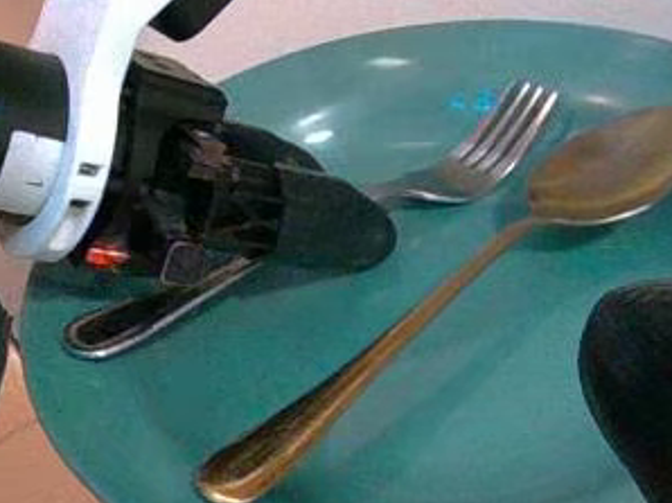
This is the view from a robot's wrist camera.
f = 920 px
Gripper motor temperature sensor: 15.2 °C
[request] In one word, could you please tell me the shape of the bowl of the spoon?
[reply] Oval
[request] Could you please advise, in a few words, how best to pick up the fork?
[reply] Grip it by the handle.
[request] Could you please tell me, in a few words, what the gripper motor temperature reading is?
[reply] It is 15.2 °C.
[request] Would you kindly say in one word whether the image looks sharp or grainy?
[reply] Grainy
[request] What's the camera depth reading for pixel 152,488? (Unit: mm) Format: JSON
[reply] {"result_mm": 202}
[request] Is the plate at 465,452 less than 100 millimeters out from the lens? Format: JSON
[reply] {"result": false}
